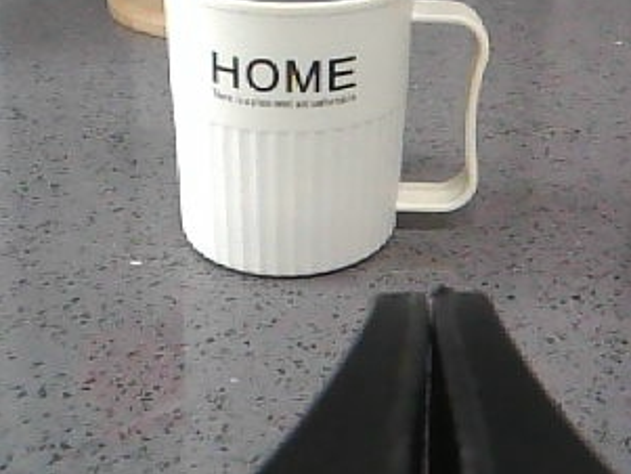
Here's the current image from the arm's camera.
nearer the camera, pixel (334, 472) or pixel (313, 152)	Pixel (334, 472)
pixel (502, 229) depth estimate	37.5 centimetres
farther from camera (pixel (235, 435) vs pixel (53, 22))	Pixel (53, 22)
further back: pixel (424, 198) or pixel (128, 84)	Pixel (128, 84)
spatial distance pixel (502, 229) to pixel (235, 435)	13.7 centimetres
